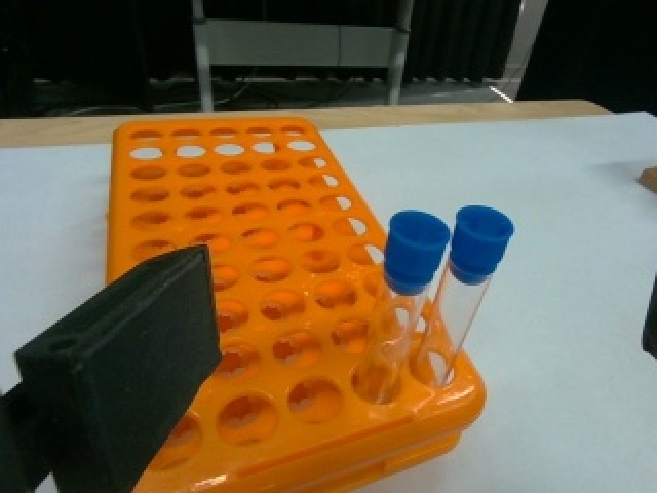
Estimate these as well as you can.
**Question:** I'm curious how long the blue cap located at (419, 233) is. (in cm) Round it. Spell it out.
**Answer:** Two centimetres

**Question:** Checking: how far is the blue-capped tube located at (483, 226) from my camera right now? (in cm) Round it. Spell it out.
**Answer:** Thirteen centimetres

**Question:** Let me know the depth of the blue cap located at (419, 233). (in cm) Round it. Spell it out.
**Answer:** Twelve centimetres

